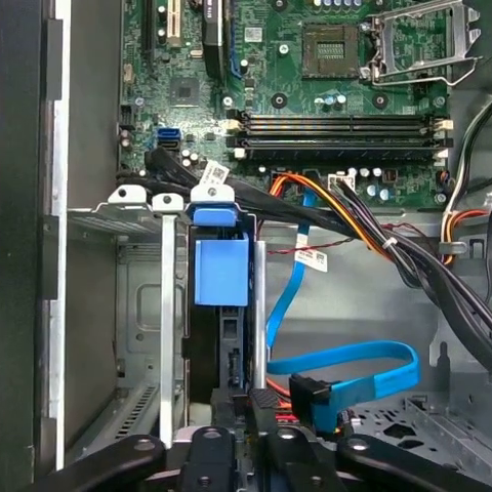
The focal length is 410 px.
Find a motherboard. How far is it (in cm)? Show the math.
Position in the image: (257, 87)
Opposite edges: (121, 104), (448, 104)
Span in pixels = 448 - 121 = 327 px
True span ~ 24.3 cm
Depth = focal length * true span / span in pixels = 410 * 24.3 / 327 = 30.5 cm
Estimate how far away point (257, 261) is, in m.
0.171
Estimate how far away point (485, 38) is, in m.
0.266
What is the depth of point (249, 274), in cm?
16.7
